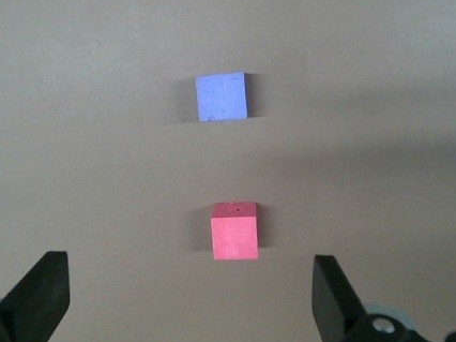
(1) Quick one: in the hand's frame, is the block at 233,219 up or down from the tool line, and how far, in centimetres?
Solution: 10.1 down
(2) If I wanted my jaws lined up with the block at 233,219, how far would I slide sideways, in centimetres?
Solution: 3.1 to the right
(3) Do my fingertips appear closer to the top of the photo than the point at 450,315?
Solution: Yes
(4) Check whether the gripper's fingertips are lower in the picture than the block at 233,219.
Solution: Yes
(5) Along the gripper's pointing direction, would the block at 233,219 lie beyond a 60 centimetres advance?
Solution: No
